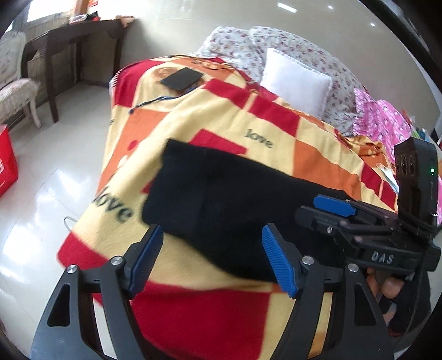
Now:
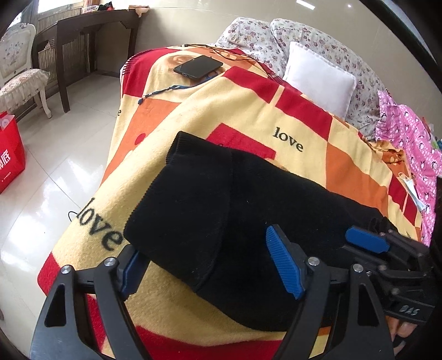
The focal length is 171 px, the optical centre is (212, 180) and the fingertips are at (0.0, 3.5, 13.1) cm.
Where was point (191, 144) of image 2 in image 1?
[177, 148]
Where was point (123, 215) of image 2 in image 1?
[130, 198]
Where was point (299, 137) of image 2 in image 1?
[268, 136]
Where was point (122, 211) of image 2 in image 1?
[129, 195]
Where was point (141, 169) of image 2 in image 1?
[139, 168]
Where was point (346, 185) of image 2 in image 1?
[313, 173]
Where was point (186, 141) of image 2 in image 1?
[173, 146]
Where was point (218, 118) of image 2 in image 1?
[199, 124]
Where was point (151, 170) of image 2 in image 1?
[147, 169]
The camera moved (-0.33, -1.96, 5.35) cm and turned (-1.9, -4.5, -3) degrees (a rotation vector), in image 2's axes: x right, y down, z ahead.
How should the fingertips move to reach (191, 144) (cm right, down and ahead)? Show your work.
In image 1: (177, 148)
Lens distortion: small
Corrected for the turn = (177, 148) rotated by (1.9, 4.5, 3) degrees = (192, 141)
Disparity in y = 141 - 144 = -3 px, too small to triangulate
Depth by eye ~ 13.7 cm
Right of the camera = (x - centre x) * depth / focal length = (191 - 212) * 13.7 / 171 = -1.7 cm
Down from the camera = (y - centre y) * depth / focal length = (144 - 180) * 13.7 / 171 = -2.9 cm
Offset = (right, down, depth) - fingertips = (-1.7, -2.9, 13.7) - (0.0, 3.5, 13.1) = (-1.7, -6.4, 0.6) cm
Between the fingers? no
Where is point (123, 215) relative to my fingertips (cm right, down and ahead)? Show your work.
In image 1: (130, 198)
Lens distortion: too large to triangulate
Depth by eye ~ 11.9 cm
Right of the camera ~ -7.0 cm
Down from the camera ~ 2.7 cm
Offset = (right, down, depth) - fingertips = (-7.0, 2.7, 11.9) - (0.0, 3.5, 13.1) = (-7.0, -0.8, -1.2) cm
Between the fingers? no
